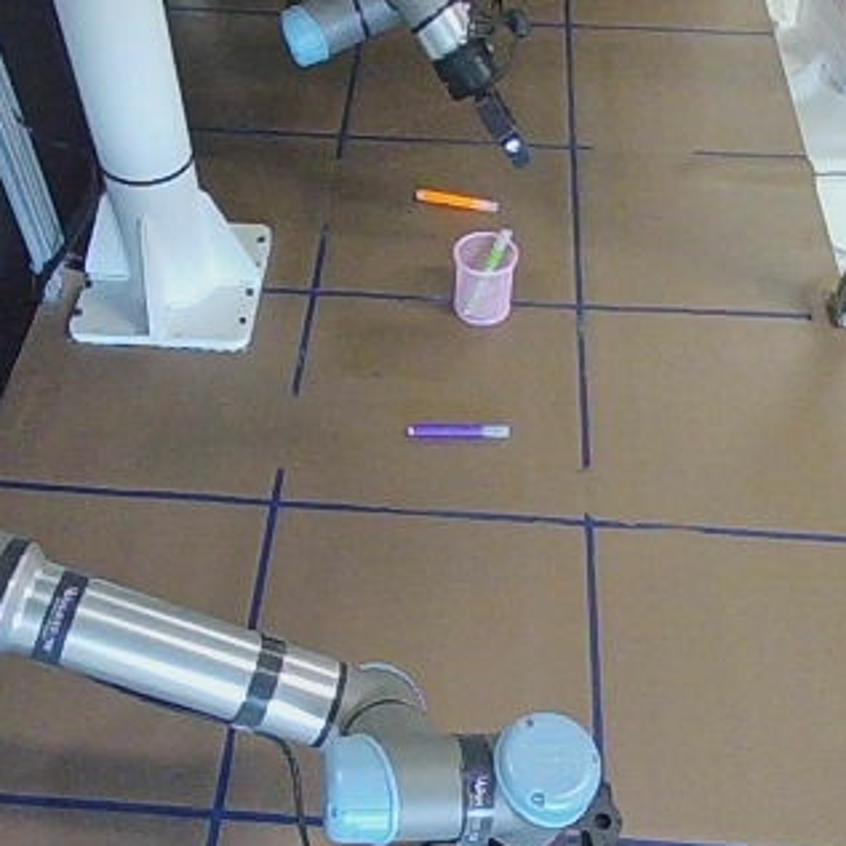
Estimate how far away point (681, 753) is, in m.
1.059
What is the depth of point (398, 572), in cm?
119.4
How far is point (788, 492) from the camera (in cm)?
126.6
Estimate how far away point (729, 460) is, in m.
1.298
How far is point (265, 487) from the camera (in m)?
1.268
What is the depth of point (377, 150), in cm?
168.5
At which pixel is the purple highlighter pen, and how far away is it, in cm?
(414, 431), 132.0 cm
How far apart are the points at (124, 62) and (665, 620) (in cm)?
90.4
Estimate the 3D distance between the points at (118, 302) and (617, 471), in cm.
75.9
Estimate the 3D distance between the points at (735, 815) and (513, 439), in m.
0.547
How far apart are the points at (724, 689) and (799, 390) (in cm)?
49.5
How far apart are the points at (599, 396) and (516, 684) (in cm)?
46.3
